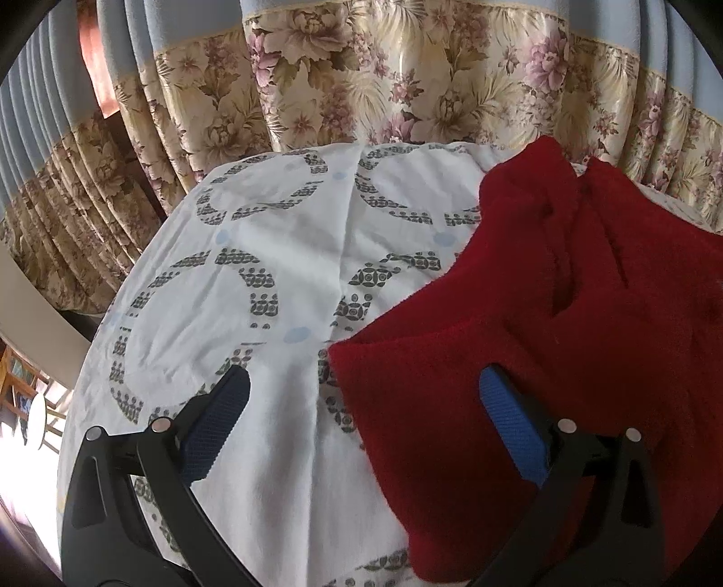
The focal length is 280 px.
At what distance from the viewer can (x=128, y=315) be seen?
7.55 inches

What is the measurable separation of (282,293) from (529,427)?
167 mm

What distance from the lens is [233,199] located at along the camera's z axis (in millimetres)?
277

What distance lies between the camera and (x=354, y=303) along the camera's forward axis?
176 mm

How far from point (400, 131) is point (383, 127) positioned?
0.04 meters

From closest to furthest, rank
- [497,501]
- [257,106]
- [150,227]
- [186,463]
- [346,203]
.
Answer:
1. [186,463]
2. [497,501]
3. [346,203]
4. [257,106]
5. [150,227]

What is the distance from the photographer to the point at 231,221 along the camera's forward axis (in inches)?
9.83

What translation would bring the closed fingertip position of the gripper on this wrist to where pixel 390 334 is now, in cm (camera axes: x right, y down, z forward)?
(1.4, -1.3, -0.1)

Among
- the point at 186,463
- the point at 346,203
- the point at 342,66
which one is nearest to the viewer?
the point at 186,463

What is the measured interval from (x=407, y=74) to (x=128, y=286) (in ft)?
1.54

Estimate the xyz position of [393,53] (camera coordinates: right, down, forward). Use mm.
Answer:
(50, -361, 313)

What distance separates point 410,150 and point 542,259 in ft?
0.79

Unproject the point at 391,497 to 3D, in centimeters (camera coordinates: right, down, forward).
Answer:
(1.2, 8.5, 9.0)

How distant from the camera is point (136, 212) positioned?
2.184 feet

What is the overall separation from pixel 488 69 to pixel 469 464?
1.869 ft

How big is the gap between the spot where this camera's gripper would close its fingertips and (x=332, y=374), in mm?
22

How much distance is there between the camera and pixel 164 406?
0.14 meters

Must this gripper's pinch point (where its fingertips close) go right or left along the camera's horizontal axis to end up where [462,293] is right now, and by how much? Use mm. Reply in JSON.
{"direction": "right", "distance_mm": 51}

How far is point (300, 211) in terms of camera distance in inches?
9.77

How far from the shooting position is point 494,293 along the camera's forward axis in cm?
12.9

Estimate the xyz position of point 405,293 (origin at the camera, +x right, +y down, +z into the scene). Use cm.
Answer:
(2.8, 0.3, 17.7)

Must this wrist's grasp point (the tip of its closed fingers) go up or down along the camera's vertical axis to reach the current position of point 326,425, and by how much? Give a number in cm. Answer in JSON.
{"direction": "down", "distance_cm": 3.4}

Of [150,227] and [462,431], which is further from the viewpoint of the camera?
[150,227]

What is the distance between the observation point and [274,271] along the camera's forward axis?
204 millimetres

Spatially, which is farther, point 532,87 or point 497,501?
point 532,87

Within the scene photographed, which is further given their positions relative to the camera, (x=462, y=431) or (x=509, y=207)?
(x=509, y=207)

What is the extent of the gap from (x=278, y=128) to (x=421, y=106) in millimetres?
265
